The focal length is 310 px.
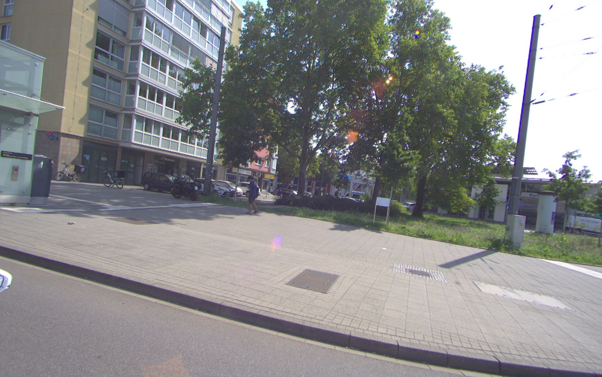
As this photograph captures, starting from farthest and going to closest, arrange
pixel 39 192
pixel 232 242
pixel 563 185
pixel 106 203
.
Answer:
pixel 563 185 → pixel 106 203 → pixel 39 192 → pixel 232 242

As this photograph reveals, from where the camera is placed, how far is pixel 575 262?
11.7 metres

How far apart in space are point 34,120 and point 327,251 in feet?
30.6

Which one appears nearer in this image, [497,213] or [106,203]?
[106,203]

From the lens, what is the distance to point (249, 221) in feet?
39.0

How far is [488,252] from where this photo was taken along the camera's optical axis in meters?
11.5

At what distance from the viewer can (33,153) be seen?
30.2ft

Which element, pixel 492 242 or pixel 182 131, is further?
pixel 182 131

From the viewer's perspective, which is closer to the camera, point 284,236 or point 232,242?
point 232,242

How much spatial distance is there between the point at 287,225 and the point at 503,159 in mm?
31825

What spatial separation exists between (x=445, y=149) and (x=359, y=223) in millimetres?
18368

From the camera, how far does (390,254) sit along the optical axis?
28.8 ft

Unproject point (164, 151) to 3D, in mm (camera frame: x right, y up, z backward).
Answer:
(-12785, 4048, -28656)

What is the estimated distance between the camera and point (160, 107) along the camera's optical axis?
27.7m

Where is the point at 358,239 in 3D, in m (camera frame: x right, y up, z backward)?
(1.91, -1.39, -10.56)

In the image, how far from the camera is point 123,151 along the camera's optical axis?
26.4 m

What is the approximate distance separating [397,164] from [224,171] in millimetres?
28822

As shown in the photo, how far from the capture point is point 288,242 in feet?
28.8

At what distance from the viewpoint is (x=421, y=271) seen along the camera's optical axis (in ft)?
23.9

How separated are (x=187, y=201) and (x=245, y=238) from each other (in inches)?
342

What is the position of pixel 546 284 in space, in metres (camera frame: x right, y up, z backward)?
(5.94, -2.05, -7.54)

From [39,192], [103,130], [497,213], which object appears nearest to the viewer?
[39,192]

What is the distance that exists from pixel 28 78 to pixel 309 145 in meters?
22.5
